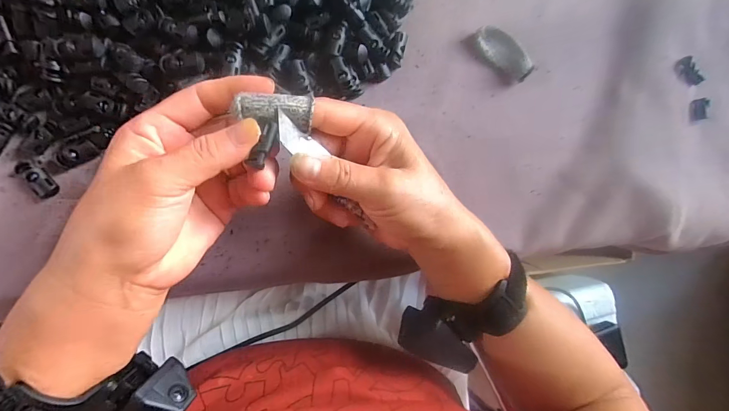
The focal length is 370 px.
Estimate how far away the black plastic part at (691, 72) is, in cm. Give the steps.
Endpoints: (681, 58), (697, 85)
True span ~ 2.9 cm
Span in the image = sqrt((697 - 681)**2 + (85 - 58)**2) = 31 px
Depth = focal length * true span / span in the image = 370 * 2.9 / 31 = 34.6 cm
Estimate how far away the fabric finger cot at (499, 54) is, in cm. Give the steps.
Endpoints: (478, 29), (527, 76)
True span ~ 5.8 cm
Span in the image = sqrt((527 - 478)**2 + (76 - 29)**2) = 68 px
Depth = focal length * true span / span in the image = 370 * 5.8 / 68 = 31.6 cm
